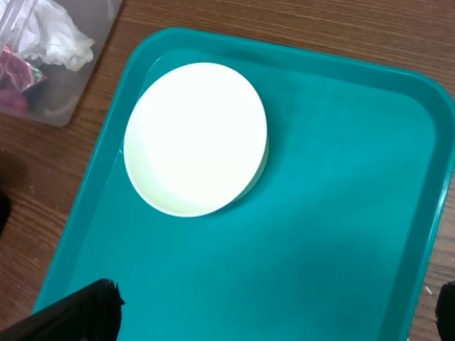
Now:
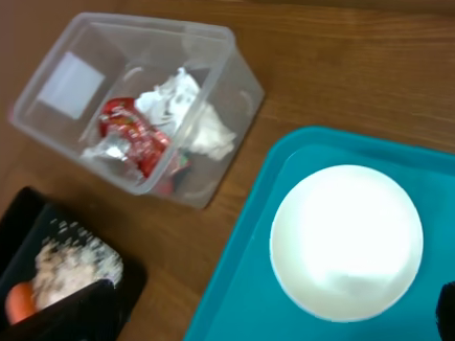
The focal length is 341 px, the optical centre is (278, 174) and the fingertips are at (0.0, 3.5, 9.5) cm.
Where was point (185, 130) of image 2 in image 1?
[18, 33]
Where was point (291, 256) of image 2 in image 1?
[141, 162]
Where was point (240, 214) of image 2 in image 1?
[102, 128]
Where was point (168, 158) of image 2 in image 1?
out of view
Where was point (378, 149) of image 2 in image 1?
[240, 49]
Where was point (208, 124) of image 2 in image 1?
[61, 30]
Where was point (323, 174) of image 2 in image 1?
[174, 74]
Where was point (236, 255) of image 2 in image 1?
[102, 171]
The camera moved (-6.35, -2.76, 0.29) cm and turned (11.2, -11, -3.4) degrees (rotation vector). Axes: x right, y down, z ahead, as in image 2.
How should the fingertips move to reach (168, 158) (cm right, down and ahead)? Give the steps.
Same point in image 1: out of view, so can't triangulate
Depth: about 30.1 cm
Right of the camera = (x - centre x) * depth / focal length = (168 - 278) * 30.1 / 341 = -9.7 cm
Down from the camera = (y - centre y) * depth / focal length = (158 - 174) * 30.1 / 341 = -1.4 cm
From the fingertips = (right, down, depth) - fingertips = (-9.7, -1.4, 30.1) - (0.0, 3.5, 9.5) = (-9.7, -4.9, 20.6) cm
If I closed now, would that point be between the fingertips? no
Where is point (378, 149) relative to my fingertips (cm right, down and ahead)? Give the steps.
Same point in image 1: (240, 49)
Lens distortion: small
Corrected for the turn = (240, 49) rotated by (-11.2, 11, 3.4) degrees = (311, 121)
Disparity in x = 311 - 378 = -67 px
Pixels from centre = 311 - 278 = 33 px
Depth = (focal length * move right - pixels from centre * move ahead) / disparity = (341 * (-6.35) - 33 * 0.29) / (-67) = (-2165.35 - 9.57) / (-67) = -2174.92 / (-67) = 32.5 cm
Right of the camera = (x - centre x) * depth / focal length = (378 - 278) * 32.5 / 341 = 9.5 cm
Down from the camera = (y - centre y) * depth / focal length = (149 - 174) * 32.5 / 341 = -2.4 cm
From the fingertips = (right, down, depth) - fingertips = (9.5, -2.4, 32.5) - (0.0, 3.5, 9.5) = (9.5, -5.9, 23.0) cm
If I closed now, would that point be between the fingertips? no
